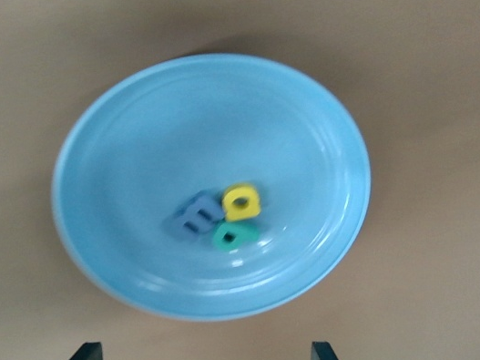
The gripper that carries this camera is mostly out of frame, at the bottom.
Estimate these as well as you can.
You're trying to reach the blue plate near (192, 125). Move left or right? left
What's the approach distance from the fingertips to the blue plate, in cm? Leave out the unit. 5.7
